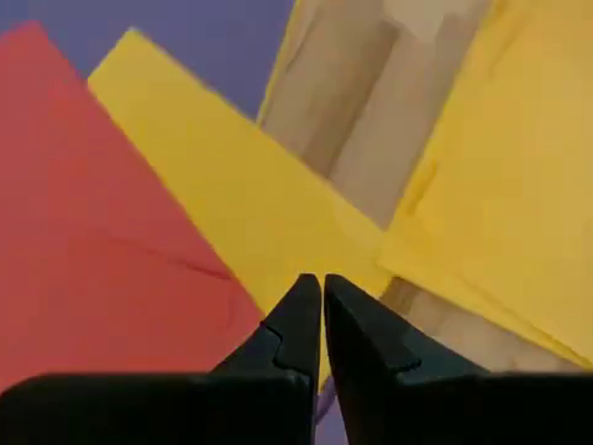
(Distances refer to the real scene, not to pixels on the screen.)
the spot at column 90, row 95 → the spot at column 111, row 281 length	10.8 cm
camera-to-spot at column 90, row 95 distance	22.7 cm
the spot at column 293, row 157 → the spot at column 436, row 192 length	10.8 cm
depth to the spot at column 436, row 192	28.8 cm
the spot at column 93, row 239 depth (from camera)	23.0 cm
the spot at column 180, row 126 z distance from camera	24.1 cm
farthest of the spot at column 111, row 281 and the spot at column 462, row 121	the spot at column 462, row 121
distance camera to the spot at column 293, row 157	26.1 cm
